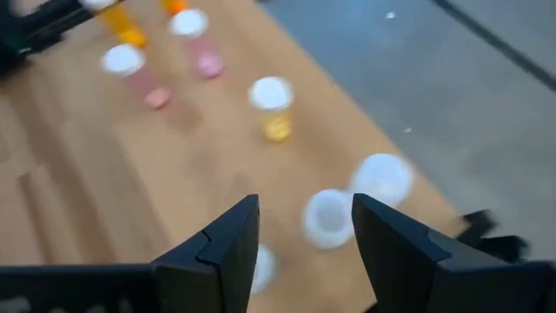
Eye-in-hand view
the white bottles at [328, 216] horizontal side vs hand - right
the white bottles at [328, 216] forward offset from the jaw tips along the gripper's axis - 5 centimetres
